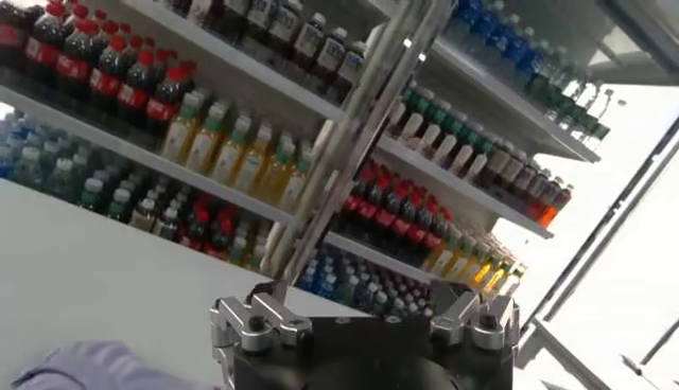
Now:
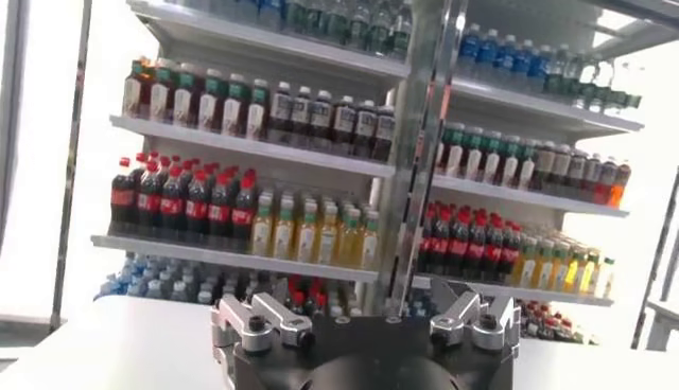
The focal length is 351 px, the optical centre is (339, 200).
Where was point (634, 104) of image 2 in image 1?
[600, 134]
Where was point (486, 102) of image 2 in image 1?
[466, 79]
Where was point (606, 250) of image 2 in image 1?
[519, 263]
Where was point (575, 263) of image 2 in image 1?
[488, 266]
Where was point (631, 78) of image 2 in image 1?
[609, 109]
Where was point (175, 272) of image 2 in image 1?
[67, 148]
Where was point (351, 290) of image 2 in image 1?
[266, 228]
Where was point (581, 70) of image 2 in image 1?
[568, 82]
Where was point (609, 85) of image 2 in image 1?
[586, 107]
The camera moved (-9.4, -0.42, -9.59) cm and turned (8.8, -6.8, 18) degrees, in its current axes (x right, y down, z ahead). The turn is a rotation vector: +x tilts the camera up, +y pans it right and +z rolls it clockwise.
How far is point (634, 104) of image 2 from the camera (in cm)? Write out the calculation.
Same point in image 1: (600, 134)
Lens distortion: small
Corrected for the turn = (600, 134) rotated by (-8.8, 6.8, -18) degrees = (631, 96)
Parallax in y = 96 - 104 = -8 px, too small to triangulate
Depth by eye: about 136.2 cm
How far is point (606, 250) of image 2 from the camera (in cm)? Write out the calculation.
Same point in image 1: (519, 263)
Lens distortion: small
Corrected for the turn = (519, 263) rotated by (-8.8, 6.8, -18) degrees = (602, 254)
Parallax in x = 602 - 606 = -4 px, too small to triangulate
Depth by eye: about 136.9 cm
